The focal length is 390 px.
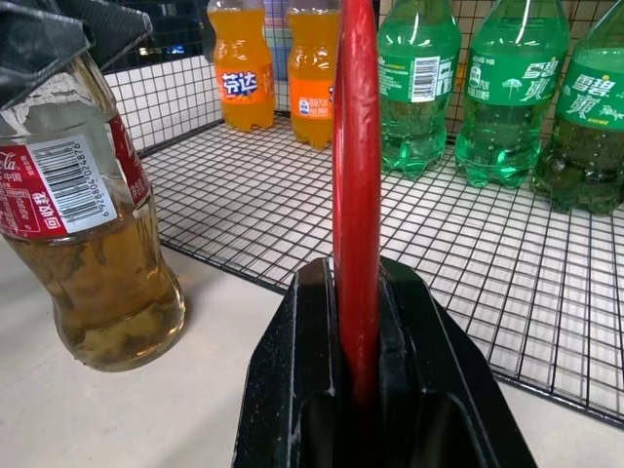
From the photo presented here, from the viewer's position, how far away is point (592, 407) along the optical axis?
0.499 feet

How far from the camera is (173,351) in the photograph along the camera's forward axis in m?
0.187

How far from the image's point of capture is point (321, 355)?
0.059m

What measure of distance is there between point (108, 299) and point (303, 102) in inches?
10.05

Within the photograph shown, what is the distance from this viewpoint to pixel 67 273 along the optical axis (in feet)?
0.485

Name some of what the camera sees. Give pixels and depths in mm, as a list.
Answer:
- green plastic soda bottles (507, 89): 258 mm
- flat red bottle opener (357, 194): 56 mm

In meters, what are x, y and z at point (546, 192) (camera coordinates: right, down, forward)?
(0.176, -0.030, 0.280)

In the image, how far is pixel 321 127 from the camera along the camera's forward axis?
0.361m

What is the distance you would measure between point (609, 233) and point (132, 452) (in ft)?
0.991

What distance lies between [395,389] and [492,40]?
27.6 centimetres

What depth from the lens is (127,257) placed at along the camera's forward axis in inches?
6.27

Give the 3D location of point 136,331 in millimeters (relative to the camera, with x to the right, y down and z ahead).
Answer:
(-77, 44, 173)

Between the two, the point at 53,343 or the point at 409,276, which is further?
the point at 53,343

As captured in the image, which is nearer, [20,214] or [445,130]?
[20,214]

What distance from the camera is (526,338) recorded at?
0.179 metres

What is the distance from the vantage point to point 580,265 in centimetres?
22.5

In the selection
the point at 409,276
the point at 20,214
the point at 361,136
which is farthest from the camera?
the point at 20,214

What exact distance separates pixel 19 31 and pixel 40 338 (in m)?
0.158
